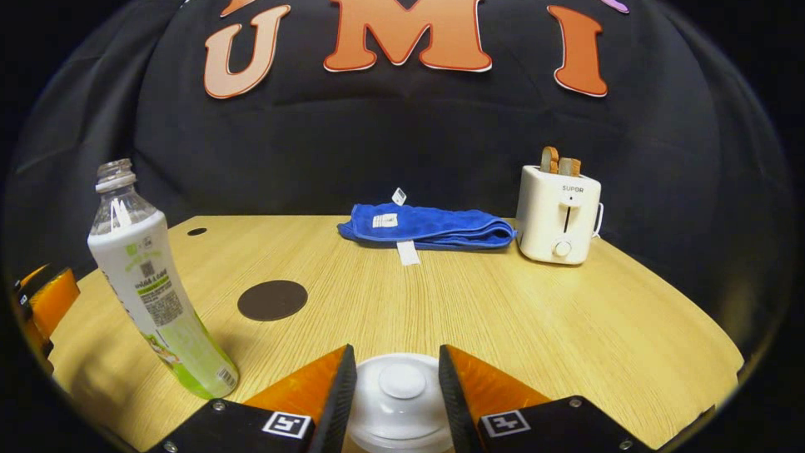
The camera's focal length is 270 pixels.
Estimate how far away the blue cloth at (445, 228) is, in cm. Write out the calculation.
Physical span ≈ 34.8 cm
Edges: (348, 220), (515, 235)
Apparent span = √((515 − 348)² + (235 − 220)²) = 168 px
Depth = focal length × physical span ÷ apparent span = 270 × 34.8 ÷ 168 = 55.9 cm
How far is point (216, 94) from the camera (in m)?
0.521
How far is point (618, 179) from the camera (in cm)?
56.9
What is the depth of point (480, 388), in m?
0.089
